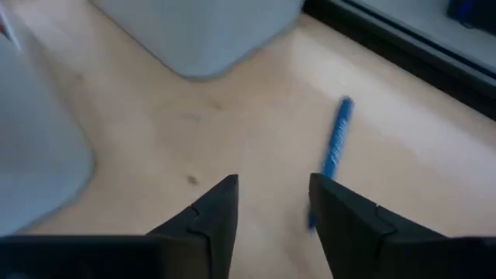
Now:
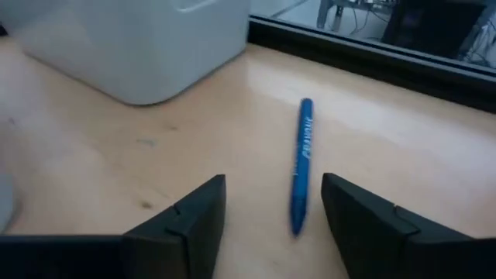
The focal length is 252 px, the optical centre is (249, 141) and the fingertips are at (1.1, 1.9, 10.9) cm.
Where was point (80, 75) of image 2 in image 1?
[137, 38]
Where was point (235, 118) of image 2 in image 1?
[276, 106]
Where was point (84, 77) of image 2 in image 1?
[140, 41]
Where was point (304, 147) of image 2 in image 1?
[333, 151]
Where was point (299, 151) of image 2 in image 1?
[328, 154]
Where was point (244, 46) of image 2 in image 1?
[295, 19]
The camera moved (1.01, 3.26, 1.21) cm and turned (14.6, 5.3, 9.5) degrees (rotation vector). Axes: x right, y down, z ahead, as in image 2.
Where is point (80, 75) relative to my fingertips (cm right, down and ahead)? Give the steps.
In image 1: (137, 38)
Lens distortion: small
Corrected for the turn = (137, 38) rotated by (-14.6, -5.3, -9.5) degrees = (105, 125)
Disparity in y = 125 - 75 = 50 px
Pixels from centre = 125 - 141 = -16 px
Depth = (focal length * move down - pixels from centre * move ahead) / disparity = (252 * 3.26 - (-16) * 1.21) / 50 = (821.52 - (-19.36)) / 50 = 840.88 / 50 = 16.8 cm
Right of the camera = (x - centre x) * depth / focal length = (80 - 249) * 16.8 / 252 = -11.3 cm
Down from the camera = (y - centre y) * depth / focal length = (75 - 141) * 16.8 / 252 = -4.4 cm
From the fingertips = (right, down, depth) - fingertips = (-11.3, -4.4, 16.8) - (1.1, 1.9, 10.9) = (-12.4, -6.3, 5.9) cm
Would the fingertips close on that exact spot? no
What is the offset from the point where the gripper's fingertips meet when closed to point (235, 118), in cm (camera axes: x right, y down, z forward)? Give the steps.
In image 1: (276, 106)
Lens distortion: small
Corrected for the turn = (276, 106) rotated by (-14.6, -5.3, -9.5) degrees = (252, 168)
Disparity in y = 168 - 118 = 50 px
Pixels from centre = 168 - 141 = 27 px
Depth = (focal length * move down - pixels from centre * move ahead) / disparity = (252 * 3.26 - 27 * 1.21) / 50 = (821.52 - 32.67) / 50 = 788.85 / 50 = 15.8 cm
Right of the camera = (x - centre x) * depth / focal length = (235 - 249) * 15.8 / 252 = -0.9 cm
Down from the camera = (y - centre y) * depth / focal length = (118 - 141) * 15.8 / 252 = -1.4 cm
From the fingertips = (right, down, depth) - fingertips = (-0.9, -1.4, 15.8) - (1.1, 1.9, 10.9) = (-2.0, -3.3, 4.9) cm
Would the fingertips close on that exact spot? no
